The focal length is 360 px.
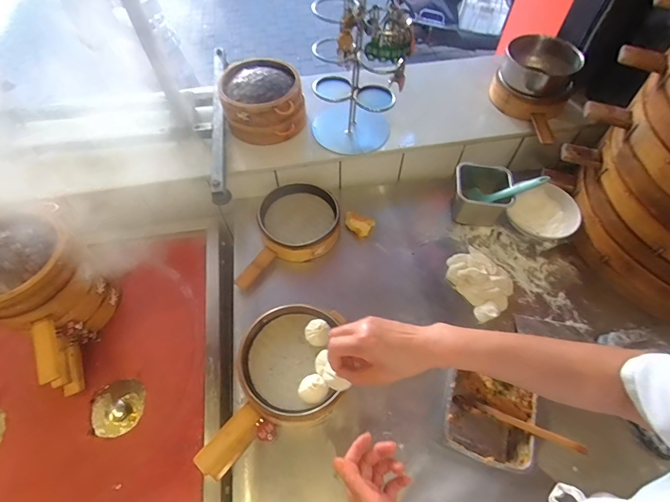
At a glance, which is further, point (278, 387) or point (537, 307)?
point (537, 307)

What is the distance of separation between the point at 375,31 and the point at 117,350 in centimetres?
75.7

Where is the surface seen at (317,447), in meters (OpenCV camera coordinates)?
(-0.029, 0.324, 0.602)

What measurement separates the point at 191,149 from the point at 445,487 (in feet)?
2.472

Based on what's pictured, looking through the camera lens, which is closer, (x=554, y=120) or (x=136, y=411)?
(x=136, y=411)

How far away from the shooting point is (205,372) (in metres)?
0.667

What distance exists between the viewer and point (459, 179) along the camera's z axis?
2.722 ft

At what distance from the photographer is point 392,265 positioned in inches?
31.20

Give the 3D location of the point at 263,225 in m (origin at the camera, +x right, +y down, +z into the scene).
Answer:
(-0.155, -0.055, 0.792)

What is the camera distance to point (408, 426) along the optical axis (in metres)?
0.613

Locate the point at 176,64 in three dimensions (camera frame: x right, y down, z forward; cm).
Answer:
(-52.7, -62.2, 121.4)

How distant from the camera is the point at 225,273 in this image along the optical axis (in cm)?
78.6

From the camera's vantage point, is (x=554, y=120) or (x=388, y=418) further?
(x=554, y=120)

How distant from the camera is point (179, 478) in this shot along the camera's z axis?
1.943ft

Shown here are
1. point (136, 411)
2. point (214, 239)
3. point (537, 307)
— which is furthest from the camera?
point (214, 239)

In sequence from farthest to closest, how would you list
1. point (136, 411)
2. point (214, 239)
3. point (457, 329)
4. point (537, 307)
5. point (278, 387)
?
point (214, 239) → point (537, 307) → point (136, 411) → point (278, 387) → point (457, 329)

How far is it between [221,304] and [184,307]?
0.078 metres

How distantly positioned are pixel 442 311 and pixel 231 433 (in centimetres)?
44.3

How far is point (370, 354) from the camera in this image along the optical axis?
1.354 feet

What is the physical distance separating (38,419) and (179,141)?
570 mm

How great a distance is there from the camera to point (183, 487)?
58.5 cm

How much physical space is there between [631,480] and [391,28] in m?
0.834

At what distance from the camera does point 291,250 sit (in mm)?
762
